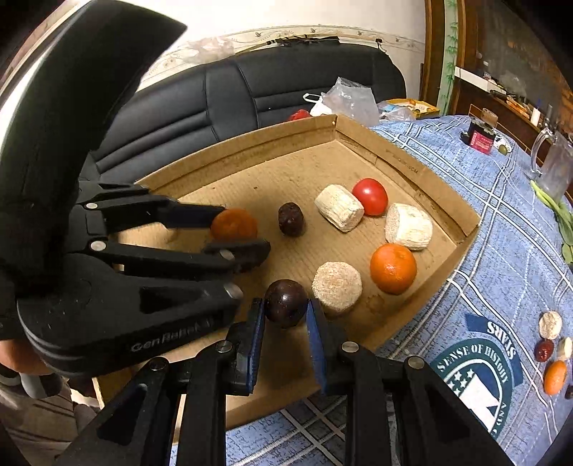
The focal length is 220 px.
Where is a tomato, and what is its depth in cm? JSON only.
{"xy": [371, 196], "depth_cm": 15.9}
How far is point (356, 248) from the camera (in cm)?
15.9
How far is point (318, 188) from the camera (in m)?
0.197
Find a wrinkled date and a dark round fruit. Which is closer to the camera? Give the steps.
Wrinkled date: at (291, 219), depth ≈ 15.5 cm
Dark round fruit: at (285, 303), depth ≈ 10.9 cm
Depths: 10.9 < 15.5
Closer to the camera: dark round fruit
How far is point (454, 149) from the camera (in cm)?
21.3
